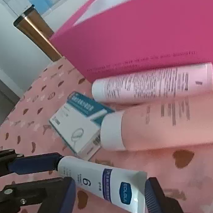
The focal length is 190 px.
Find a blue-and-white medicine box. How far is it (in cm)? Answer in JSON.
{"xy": [79, 123], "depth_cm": 23.3}
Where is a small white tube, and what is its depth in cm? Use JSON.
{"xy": [116, 187], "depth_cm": 13.0}
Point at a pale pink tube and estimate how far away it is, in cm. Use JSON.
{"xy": [152, 83], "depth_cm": 19.2}
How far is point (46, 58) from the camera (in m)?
0.884
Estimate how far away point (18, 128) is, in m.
0.393
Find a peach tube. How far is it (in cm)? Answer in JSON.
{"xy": [203, 123], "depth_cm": 13.2}
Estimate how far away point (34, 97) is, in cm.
44.7
